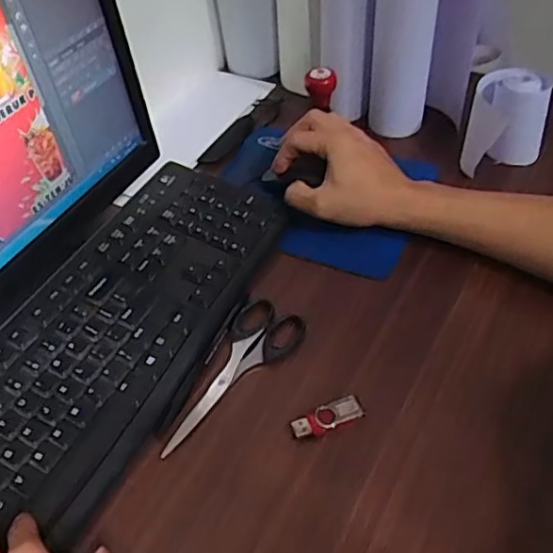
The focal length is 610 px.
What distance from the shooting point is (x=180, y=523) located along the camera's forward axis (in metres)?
0.410

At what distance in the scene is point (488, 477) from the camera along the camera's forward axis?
43.2 cm

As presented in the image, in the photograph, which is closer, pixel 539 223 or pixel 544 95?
pixel 539 223

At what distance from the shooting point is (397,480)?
425 mm

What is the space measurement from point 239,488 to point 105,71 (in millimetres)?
337

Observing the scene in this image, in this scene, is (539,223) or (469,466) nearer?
(469,466)

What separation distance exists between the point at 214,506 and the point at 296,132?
13.80 inches

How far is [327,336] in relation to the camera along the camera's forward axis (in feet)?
1.676

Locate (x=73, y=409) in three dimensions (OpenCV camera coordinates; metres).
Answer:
(-0.150, 0.098, 0.448)

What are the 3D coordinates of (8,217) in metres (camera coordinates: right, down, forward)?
(-0.197, -0.043, 0.435)

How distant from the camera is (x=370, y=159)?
22.12 inches

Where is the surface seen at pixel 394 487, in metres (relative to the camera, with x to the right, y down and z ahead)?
(0.079, 0.141, 0.422)

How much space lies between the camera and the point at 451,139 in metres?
0.701

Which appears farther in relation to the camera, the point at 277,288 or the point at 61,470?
the point at 277,288

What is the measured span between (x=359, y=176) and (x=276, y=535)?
1.000 ft

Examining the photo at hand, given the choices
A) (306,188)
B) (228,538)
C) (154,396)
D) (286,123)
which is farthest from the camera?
(286,123)

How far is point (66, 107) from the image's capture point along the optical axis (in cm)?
45.5

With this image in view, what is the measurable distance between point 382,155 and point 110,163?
254 mm

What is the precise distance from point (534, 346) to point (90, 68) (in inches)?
16.39

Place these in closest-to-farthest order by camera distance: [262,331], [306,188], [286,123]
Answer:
[262,331] < [306,188] < [286,123]

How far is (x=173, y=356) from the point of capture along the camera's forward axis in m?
0.481

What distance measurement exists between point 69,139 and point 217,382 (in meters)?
0.224

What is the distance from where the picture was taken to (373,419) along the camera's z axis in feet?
1.492
